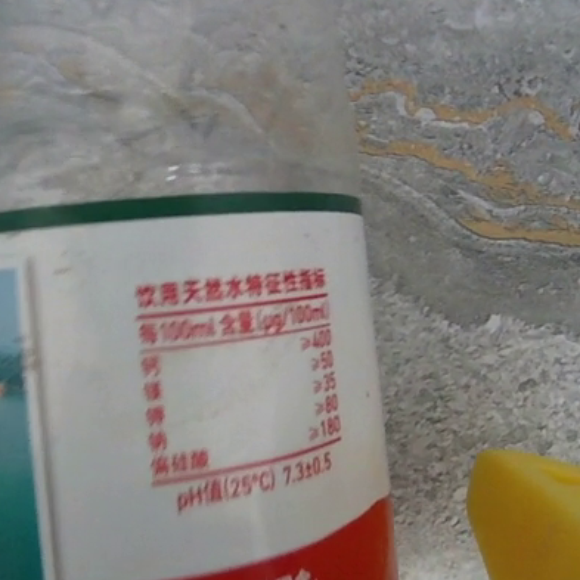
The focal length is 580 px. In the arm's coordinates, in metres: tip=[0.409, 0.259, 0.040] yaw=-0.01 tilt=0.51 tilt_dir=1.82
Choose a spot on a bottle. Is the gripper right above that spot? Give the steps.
Bottle: pixel (143, 408)
Going straight down, the gripper lands at: (213, 483)
Error right in the picture ~ -0.002 m
Error up in the picture ~ 0.019 m
Picture right, in the arm's axes = (cos(yaw), sin(yaw)) = (cos(-0.01), sin(-0.01)) = (1.000, -0.010)
Picture up, in the arm's axes = (-sin(yaw), cos(yaw)) = (0.010, 1.000)
Move = error right * picture right + error up * picture up = -0.002 * (1.000, -0.010) + 0.019 * (0.010, 1.000) = (-0.002, 0.019) m
New position = tip + move = (0.409, 0.259) + (-0.002, 0.019) = (0.407, 0.278) m
Distance to move = sqrt((-0.002)**2 + 0.019**2) = 0.019 m
Lined up (within 0.02 m)? 0.019 < 0.02, so yes
